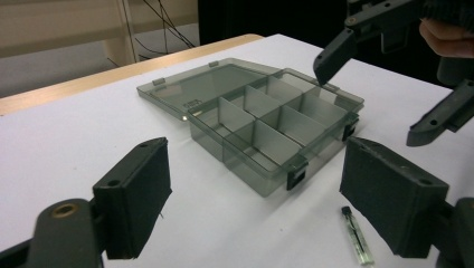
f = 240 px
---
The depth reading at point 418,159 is 29.8 cm.
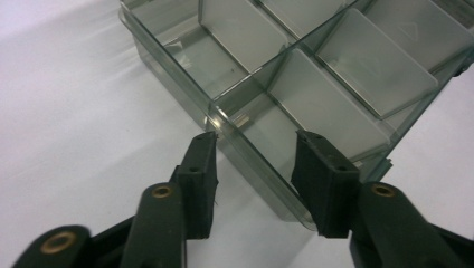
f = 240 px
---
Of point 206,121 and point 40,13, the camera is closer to point 206,121.
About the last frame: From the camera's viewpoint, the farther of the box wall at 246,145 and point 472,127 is point 472,127.
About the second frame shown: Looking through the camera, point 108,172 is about 12.0 cm away.
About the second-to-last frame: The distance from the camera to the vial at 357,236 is 21.2 cm.
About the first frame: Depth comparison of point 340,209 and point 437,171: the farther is point 437,171.
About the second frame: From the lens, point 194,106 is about 12.6 cm away.
